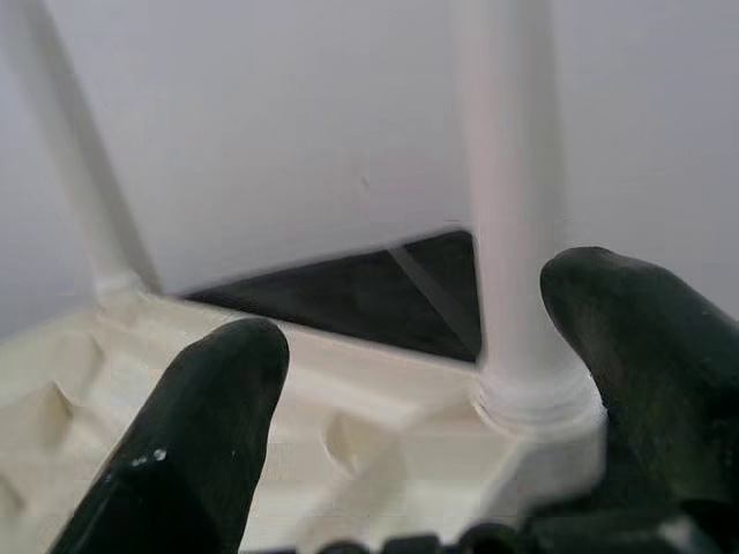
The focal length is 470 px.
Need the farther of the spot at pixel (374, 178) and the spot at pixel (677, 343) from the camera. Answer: spot at pixel (374, 178)
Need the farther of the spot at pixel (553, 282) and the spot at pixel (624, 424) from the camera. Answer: spot at pixel (553, 282)
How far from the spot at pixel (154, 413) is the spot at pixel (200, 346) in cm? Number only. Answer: 1.7
